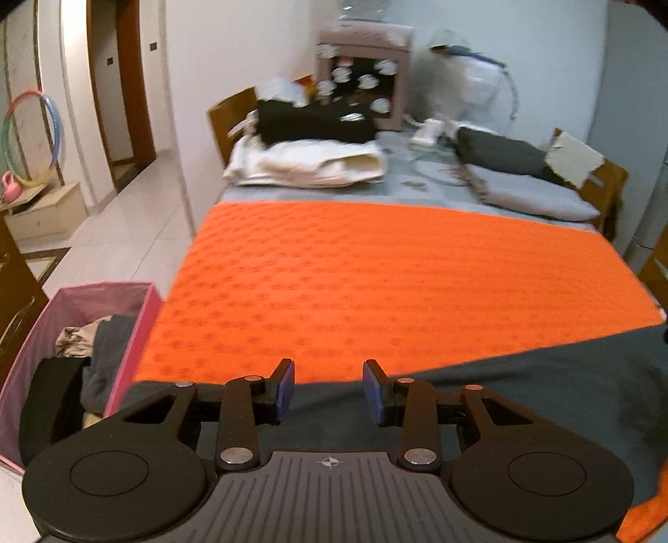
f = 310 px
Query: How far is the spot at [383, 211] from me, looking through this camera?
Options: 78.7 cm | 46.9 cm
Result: 46.9 cm
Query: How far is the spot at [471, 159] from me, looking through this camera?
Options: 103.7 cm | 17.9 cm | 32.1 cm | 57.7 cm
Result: 57.7 cm
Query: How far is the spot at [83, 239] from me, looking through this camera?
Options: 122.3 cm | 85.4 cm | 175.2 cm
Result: 175.2 cm
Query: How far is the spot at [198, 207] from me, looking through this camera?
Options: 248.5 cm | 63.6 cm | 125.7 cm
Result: 125.7 cm
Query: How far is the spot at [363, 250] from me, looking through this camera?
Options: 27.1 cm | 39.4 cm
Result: 39.4 cm
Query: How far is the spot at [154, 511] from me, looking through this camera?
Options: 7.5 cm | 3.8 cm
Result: 3.8 cm
